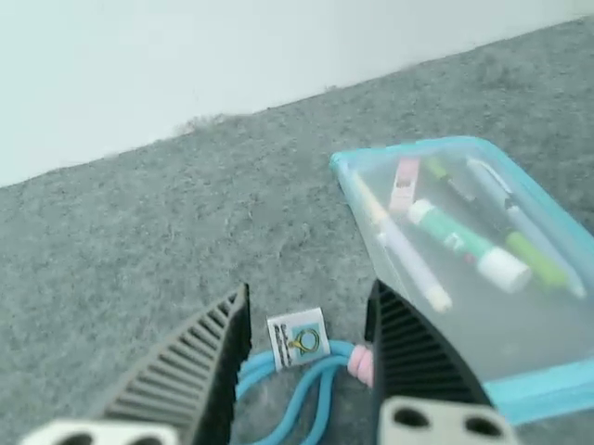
How far is the surface at <579, 347> to the surface at <273, 70>? Measure in cm. A rough figure will do.
=> Approx. 32 centimeters
Given the surface at <273, 70> and the surface at <579, 347>, return the one closer to the camera.
=> The surface at <579, 347>
Can you see whether the surface at <516, 185> or the surface at <211, 374> is farther from the camera?
=> The surface at <516, 185>
How far is the surface at <91, 146> from where the picture was taken? Measure in cm. A rough figure will do.
=> Approx. 38 centimeters
Estimate the distance from the camera to the surface at <207, 143>. Measure in cm. A rough figure will do.
=> Approx. 37 centimeters
